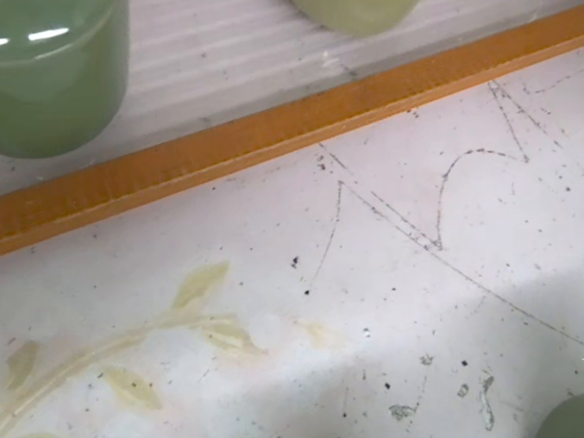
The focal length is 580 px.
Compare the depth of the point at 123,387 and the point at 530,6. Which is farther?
The point at 530,6
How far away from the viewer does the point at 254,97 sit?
27.3 centimetres
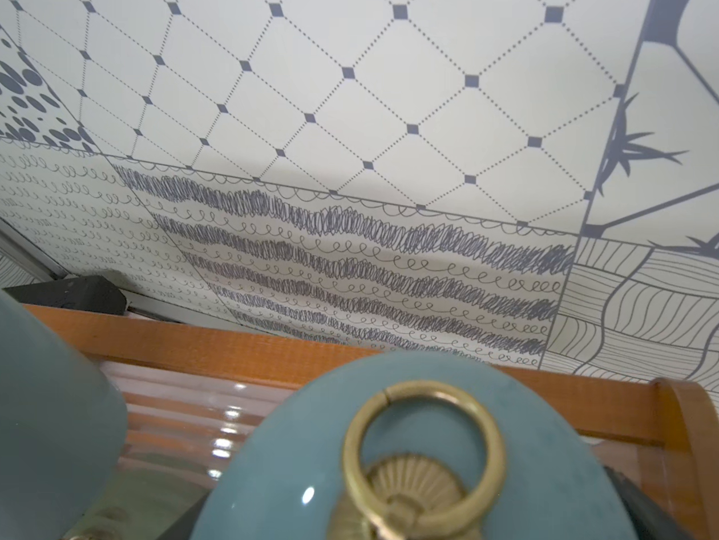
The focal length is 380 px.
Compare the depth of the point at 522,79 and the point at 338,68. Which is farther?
The point at 338,68
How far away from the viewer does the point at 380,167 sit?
25.1 centimetres
